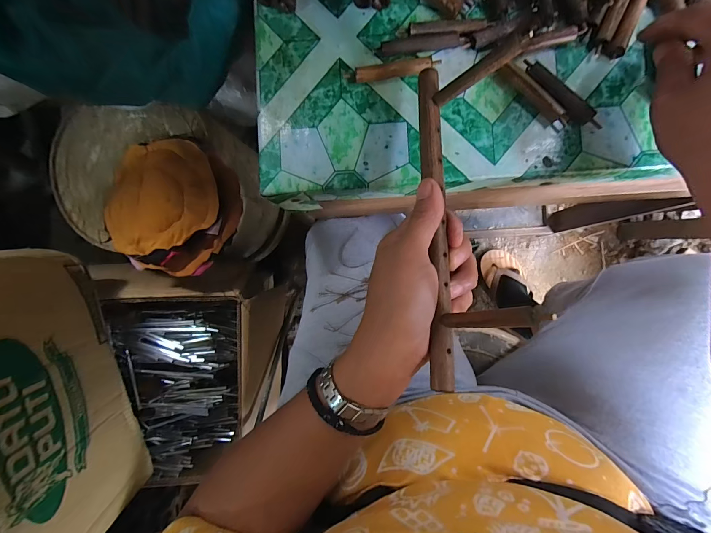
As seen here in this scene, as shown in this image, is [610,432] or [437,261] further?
[610,432]

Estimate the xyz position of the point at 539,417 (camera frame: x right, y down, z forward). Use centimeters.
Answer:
(17.7, 14.5, 30.7)

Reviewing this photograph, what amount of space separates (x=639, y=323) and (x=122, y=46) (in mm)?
573

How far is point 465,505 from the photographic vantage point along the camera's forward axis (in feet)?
0.740

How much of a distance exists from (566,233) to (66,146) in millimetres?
1047

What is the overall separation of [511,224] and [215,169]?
2.161ft

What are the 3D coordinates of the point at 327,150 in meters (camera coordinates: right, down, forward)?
(-0.024, -0.099, 0.273)

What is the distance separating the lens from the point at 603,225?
82.4 cm

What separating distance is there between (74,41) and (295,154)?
204 mm

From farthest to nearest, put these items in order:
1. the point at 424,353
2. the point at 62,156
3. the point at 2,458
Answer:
the point at 62,156, the point at 2,458, the point at 424,353

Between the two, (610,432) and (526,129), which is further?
(610,432)

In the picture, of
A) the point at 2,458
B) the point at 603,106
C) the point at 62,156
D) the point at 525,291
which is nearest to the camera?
the point at 603,106

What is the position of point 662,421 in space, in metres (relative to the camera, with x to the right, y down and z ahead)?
(0.297, 0.150, 0.308)

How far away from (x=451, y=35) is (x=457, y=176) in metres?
0.114

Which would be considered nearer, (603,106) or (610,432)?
(603,106)

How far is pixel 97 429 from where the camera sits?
15.94 inches

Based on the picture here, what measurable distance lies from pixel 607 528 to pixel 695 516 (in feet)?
0.516

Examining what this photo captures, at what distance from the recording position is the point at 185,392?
555 mm

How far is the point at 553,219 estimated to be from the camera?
2.447 ft

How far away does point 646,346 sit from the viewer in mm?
335

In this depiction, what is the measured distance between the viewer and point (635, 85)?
26.0 cm

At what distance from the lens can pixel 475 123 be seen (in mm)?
267

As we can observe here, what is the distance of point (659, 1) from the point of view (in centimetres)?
25.7
